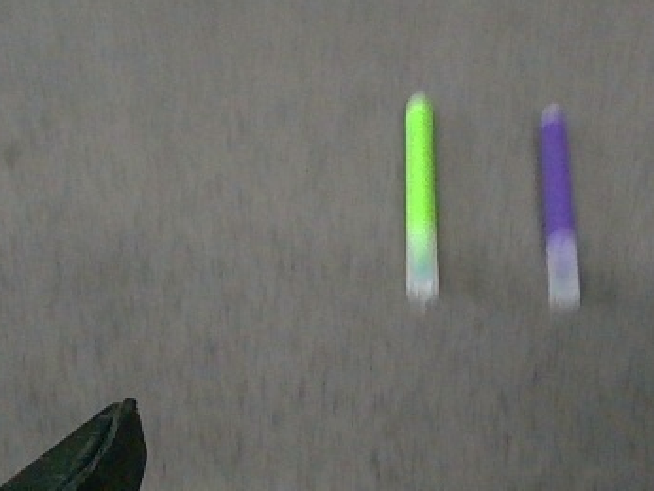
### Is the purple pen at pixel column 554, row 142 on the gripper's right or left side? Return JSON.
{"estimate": "right"}

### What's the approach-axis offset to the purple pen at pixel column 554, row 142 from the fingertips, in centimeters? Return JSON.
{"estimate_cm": 34.0}

